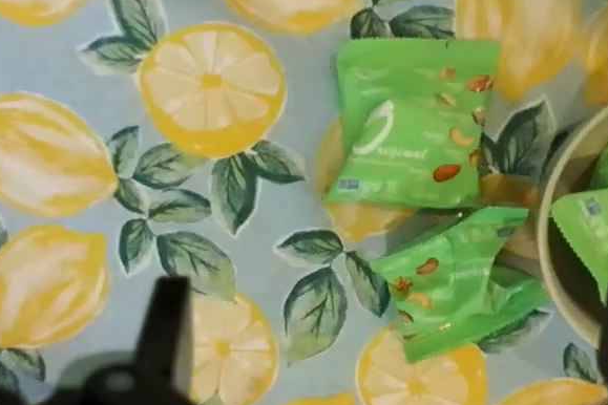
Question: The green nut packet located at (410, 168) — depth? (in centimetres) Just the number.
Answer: 41.6

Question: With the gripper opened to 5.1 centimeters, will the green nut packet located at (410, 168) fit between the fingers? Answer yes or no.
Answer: No.

